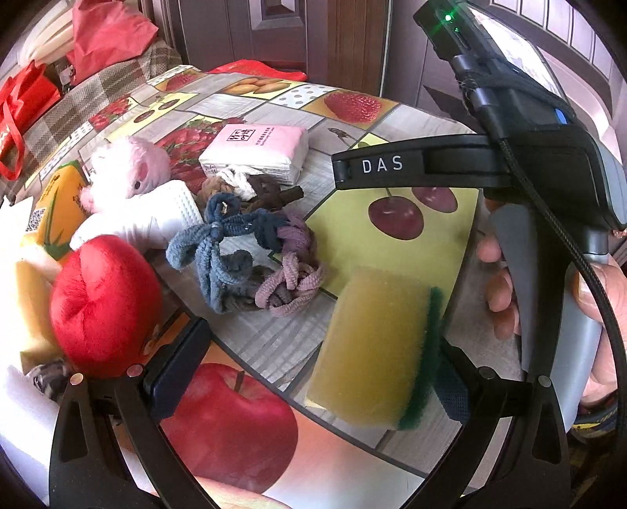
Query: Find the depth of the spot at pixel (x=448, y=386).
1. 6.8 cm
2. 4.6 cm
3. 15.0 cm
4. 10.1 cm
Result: 1
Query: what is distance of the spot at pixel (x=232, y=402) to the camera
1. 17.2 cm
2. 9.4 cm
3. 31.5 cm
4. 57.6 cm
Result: 2
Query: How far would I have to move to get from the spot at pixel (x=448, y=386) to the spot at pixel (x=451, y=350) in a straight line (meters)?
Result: 0.015 m.
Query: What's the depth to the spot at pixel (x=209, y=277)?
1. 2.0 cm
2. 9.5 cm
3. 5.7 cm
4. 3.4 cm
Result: 2
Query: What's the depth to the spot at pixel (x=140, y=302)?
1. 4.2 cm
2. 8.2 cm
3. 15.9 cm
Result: 2
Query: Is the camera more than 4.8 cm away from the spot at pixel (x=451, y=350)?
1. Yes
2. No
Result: 1
